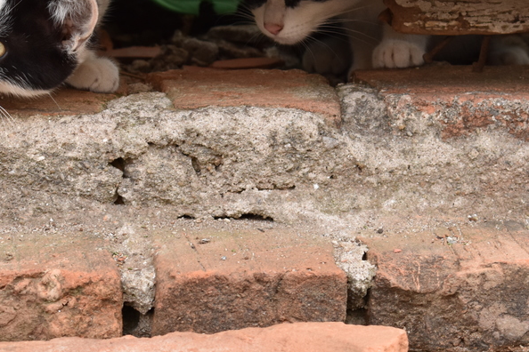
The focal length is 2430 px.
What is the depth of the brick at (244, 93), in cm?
155.6
